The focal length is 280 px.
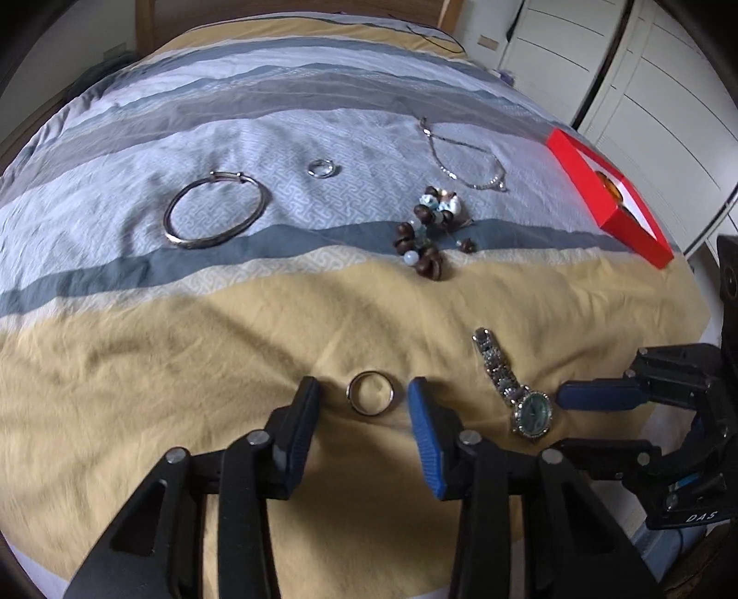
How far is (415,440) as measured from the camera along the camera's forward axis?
0.103 metres

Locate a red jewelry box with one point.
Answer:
(609, 198)

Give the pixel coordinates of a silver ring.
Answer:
[370,393]

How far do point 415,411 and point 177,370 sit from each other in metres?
0.100

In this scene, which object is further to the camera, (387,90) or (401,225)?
(387,90)

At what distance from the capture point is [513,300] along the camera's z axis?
146 mm

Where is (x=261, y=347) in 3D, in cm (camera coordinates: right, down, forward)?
(-4.4, 1.6, 11.4)

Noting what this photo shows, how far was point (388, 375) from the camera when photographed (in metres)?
0.117

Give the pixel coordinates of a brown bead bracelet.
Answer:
(424, 214)

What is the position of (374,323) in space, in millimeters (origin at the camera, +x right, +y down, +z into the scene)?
(4, 6, 127)

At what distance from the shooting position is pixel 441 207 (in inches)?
6.68

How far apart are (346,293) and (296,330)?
0.095 ft

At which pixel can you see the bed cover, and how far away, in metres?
(185,346), 0.106 metres

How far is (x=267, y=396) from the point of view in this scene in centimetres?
10.3

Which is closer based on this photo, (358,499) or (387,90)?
(358,499)

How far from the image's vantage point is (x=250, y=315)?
0.393 feet

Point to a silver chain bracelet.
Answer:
(466,157)

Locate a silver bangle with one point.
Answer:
(215, 210)

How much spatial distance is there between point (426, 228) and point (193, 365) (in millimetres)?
146

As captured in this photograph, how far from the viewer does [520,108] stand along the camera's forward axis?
1.429 feet

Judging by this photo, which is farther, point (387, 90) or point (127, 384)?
point (387, 90)

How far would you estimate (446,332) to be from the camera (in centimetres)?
13.0

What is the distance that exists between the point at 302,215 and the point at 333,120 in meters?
0.146
